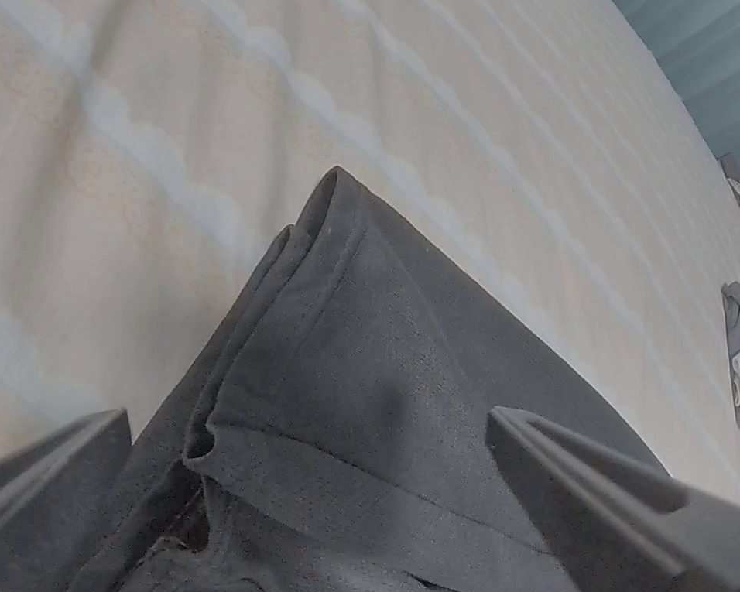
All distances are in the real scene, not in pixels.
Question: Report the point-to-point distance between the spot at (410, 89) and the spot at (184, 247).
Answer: approx. 0.152 m

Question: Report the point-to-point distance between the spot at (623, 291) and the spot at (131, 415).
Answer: approx. 0.332 m

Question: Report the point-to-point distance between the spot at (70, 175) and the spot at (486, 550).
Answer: approx. 0.204 m

